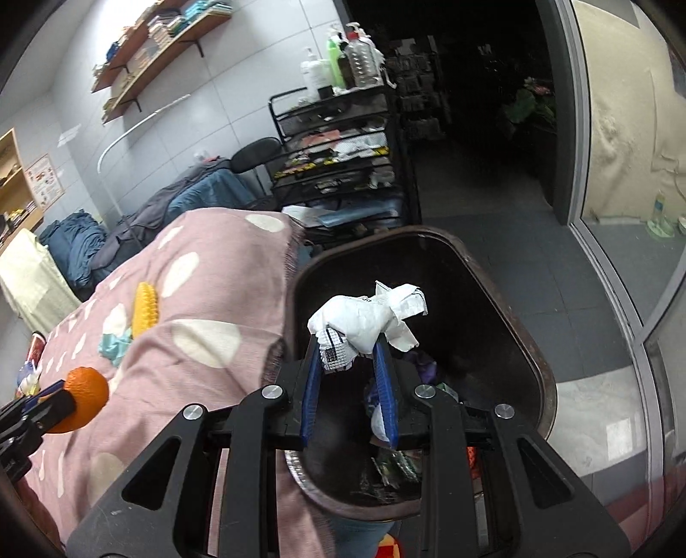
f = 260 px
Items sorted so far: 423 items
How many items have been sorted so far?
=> 423 items
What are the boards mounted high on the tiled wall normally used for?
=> Storing or displaying items
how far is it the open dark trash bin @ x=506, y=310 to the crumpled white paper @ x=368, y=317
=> The distance of the open dark trash bin @ x=506, y=310 from the crumpled white paper @ x=368, y=317 is about 6.2in.
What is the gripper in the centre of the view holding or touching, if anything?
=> A crumpled white item
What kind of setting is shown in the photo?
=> It is an indoor room with tiled walls, a bed or table covered by a polka-dot cloth, and a doorway.
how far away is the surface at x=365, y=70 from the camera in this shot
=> The surface at x=365, y=70 lies at roughly 22.1in from the camera.
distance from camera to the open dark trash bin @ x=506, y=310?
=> From the viewpoint of this photo, the open dark trash bin @ x=506, y=310 is 8.0in away.
